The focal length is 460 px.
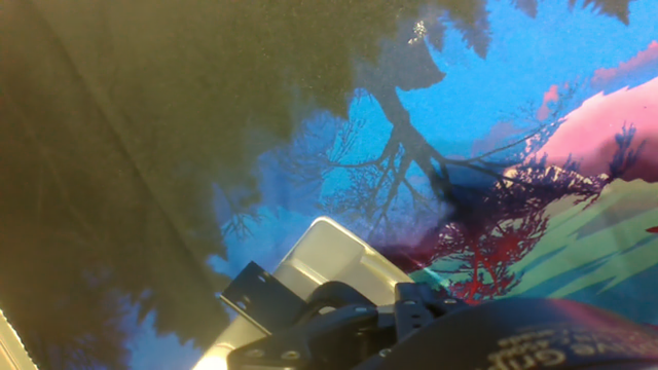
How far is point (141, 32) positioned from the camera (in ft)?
1.216

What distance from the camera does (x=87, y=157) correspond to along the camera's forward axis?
0.403 metres

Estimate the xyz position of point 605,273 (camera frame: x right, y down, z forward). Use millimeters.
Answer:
(196, 63, 340)

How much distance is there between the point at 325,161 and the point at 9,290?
341mm

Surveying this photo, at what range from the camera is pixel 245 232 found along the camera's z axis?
1.278 feet

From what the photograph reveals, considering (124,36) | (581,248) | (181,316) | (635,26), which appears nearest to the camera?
(635,26)

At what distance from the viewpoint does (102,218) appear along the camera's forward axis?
0.413m

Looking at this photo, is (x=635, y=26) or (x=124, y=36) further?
(x=124, y=36)

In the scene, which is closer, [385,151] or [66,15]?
[385,151]

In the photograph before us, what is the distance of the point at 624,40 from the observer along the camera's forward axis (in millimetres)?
306

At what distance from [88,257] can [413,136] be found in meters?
0.310

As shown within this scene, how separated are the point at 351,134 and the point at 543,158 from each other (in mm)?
139

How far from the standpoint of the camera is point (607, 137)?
32.0cm

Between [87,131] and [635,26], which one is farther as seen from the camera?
[87,131]

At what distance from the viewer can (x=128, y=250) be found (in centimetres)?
41.5

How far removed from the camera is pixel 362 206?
36.5 centimetres

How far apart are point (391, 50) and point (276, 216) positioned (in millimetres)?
158

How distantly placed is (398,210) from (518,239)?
0.091m

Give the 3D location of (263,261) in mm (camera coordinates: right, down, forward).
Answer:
(-61, 63, 392)

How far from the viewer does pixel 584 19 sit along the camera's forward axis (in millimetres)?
308

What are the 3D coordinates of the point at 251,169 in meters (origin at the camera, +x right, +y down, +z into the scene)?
(-0.068, -0.015, 0.376)

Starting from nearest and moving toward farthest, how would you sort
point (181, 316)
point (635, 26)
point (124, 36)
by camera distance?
point (635, 26), point (124, 36), point (181, 316)

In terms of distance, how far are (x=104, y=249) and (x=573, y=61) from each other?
0.407 metres
